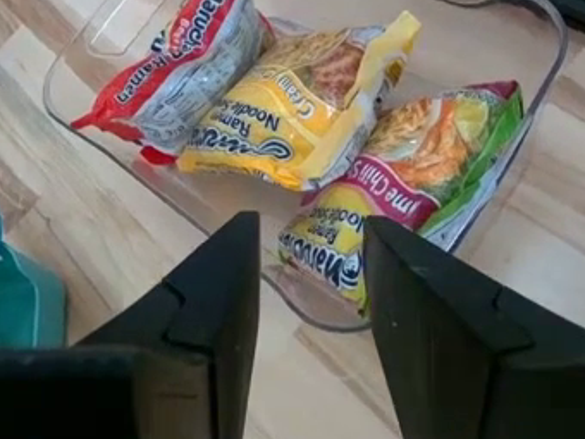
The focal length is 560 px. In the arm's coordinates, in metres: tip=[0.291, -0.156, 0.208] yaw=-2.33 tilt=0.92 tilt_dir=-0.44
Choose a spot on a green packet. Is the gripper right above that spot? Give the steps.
Green packet: at (477, 183)
Where the gripper would land: (447, 364)
Gap right in the picture: about 0.032 m
Gap up in the picture: about 0.056 m
Picture right, in the arm's axes = (cos(yaw), sin(yaw)) = (cos(-2.33), sin(-2.33)) = (-0.688, -0.725)
Picture up, in the arm's axes = (-sin(yaw), cos(yaw)) = (0.725, -0.688)
Move = gap right * picture right + gap up * picture up = 0.032 * (-0.688, -0.725) + 0.056 * (0.725, -0.688) = (0.019, -0.062) m
Goal = tip + move = (0.291, -0.156) + (0.019, -0.062) = (0.310, -0.218) m
Length of the move = sqrt(0.019^2 + (-0.062)^2) = 0.065 m
Lined up (within 0.02 m)? 0.065 >= 0.02, so no
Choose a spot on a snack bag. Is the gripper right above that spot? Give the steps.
Snack bag: at (283, 131)
Where the gripper would land: (447, 364)
Gap right in the picture: about -0.057 m
Gap up in the picture: about 0.106 m
Picture right, in the arm's axes = (cos(yaw), sin(yaw)) = (cos(-2.33), sin(-2.33)) = (-0.688, -0.725)
Picture up, in the arm's axes = (-sin(yaw), cos(yaw)) = (0.725, -0.688)
Move = gap right * picture right + gap up * picture up = -0.057 * (-0.688, -0.725) + 0.106 * (0.725, -0.688) = (0.116, -0.032) m
Goal = tip + move = (0.291, -0.156) + (0.116, -0.032) = (0.407, -0.188) m
Length of the move = sqrt(0.116^2 + (-0.032)^2) = 0.120 m
Lined up (within 0.02 m)? 0.120 >= 0.02, so no
